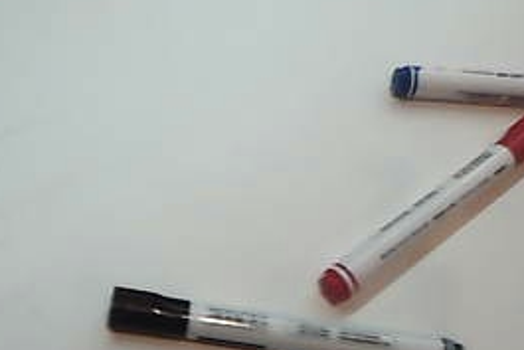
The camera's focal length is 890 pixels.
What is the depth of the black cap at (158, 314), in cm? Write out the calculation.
Actual span ≈ 3.0 cm
Edge pixels: (111, 308), (187, 319)
Apparent span = √((187 − 111)² + (319 − 308)²) = 77 px
Distance = focal length × actual span / apparent span = 890 × 3.0 / 77 = 34.7 cm
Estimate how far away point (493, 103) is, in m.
0.445
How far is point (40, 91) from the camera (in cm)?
40.7
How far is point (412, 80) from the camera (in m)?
0.432
